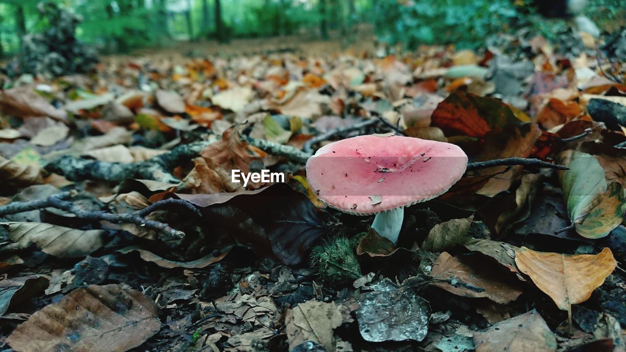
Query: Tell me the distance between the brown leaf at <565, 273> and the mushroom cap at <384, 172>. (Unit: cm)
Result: 7.5 cm
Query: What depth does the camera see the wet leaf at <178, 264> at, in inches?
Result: 8.8 in
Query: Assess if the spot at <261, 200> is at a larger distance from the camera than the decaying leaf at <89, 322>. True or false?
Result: true
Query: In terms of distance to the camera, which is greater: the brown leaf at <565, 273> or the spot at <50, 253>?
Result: the spot at <50, 253>
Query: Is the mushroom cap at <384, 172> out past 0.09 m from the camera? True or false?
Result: true
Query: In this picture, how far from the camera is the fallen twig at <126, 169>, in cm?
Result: 29.8 cm
